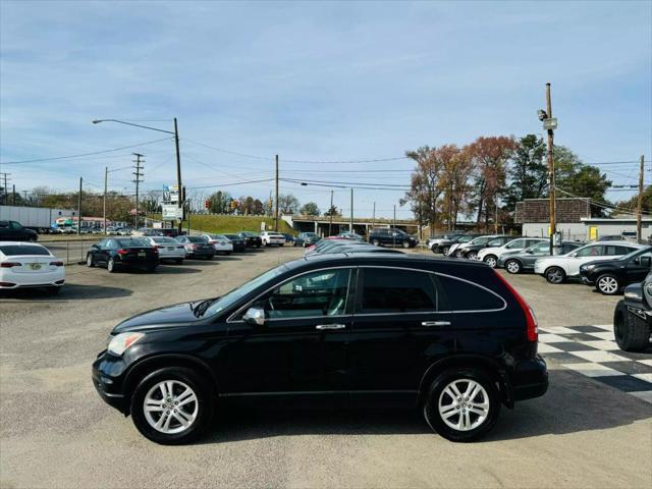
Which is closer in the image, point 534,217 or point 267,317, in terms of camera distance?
point 267,317

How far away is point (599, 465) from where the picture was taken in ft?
13.3

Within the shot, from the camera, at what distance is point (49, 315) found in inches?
443

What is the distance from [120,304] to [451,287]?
35.1ft

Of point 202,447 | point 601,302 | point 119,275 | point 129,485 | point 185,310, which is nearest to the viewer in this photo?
point 129,485

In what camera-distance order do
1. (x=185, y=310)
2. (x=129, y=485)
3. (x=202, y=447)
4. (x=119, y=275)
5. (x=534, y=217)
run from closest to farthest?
(x=129, y=485), (x=202, y=447), (x=185, y=310), (x=119, y=275), (x=534, y=217)

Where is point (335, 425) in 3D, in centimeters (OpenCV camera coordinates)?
(9, 175, 486)

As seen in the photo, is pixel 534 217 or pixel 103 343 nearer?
pixel 103 343

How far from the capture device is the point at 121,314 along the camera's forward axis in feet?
37.8

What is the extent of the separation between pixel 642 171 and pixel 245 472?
50957 mm

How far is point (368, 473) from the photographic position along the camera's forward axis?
3.89m

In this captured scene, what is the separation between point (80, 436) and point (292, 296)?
2309 mm

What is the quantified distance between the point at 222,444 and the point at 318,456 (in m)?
0.88

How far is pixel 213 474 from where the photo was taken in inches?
152

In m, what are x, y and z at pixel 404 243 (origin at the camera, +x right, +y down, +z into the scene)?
(7.30, -0.05, 46.50)

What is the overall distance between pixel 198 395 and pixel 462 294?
2.56 m

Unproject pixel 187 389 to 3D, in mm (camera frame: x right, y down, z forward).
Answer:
(-1213, 1276, 4418)

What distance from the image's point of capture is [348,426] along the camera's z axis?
484cm

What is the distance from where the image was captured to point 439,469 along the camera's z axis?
3.98 meters

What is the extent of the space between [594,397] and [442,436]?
2.44 metres

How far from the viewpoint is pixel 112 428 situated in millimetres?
4793

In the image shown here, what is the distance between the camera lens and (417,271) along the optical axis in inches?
187

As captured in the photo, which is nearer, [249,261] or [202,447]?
[202,447]
